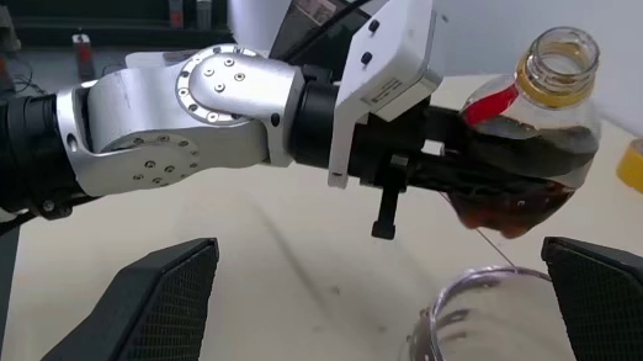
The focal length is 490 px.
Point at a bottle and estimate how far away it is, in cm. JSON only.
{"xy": [530, 123], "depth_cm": 20.5}
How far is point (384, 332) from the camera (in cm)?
34.1
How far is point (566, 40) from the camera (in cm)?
18.6
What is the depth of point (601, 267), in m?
0.083
